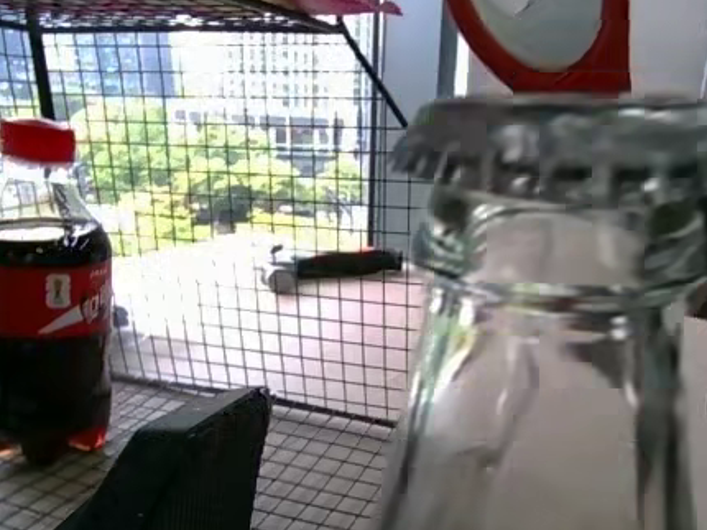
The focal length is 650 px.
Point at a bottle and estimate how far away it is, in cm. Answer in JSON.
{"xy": [36, 251], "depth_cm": 27.3}
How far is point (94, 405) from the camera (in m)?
0.31
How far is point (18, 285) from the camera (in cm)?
27.1
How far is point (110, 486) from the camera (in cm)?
6.5
